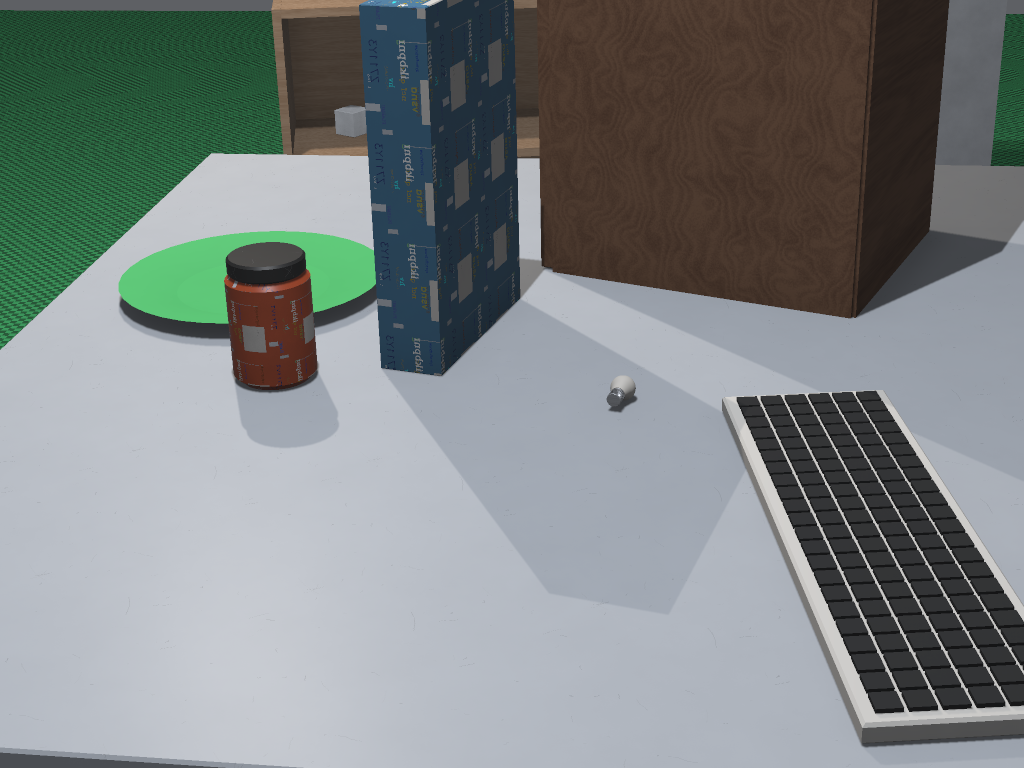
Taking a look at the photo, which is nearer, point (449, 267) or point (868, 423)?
point (868, 423)

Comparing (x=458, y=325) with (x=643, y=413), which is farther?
(x=458, y=325)

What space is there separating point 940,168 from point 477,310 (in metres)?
0.717

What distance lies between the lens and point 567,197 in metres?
1.550

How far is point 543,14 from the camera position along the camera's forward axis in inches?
58.80

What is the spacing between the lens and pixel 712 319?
4.812 feet

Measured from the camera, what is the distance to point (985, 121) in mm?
2904

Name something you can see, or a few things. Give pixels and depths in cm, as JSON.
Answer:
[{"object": "jar", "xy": [270, 315], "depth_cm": 131.4}, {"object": "bulb", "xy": [621, 390], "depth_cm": 129.4}]

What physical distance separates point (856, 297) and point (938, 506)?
15.21 inches

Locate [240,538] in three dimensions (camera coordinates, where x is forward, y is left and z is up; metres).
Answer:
(1.120, 0.188, -0.107)

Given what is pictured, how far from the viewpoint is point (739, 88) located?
1427 mm

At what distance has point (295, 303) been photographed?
1320 mm

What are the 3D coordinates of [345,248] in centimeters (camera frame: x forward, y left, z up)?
(162.4, 16.7, 13.6)

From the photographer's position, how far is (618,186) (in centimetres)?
152.0

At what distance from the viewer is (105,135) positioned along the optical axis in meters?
4.383

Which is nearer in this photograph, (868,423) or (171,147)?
(868,423)

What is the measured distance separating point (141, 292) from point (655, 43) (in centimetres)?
53.1

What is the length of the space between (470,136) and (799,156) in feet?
0.971
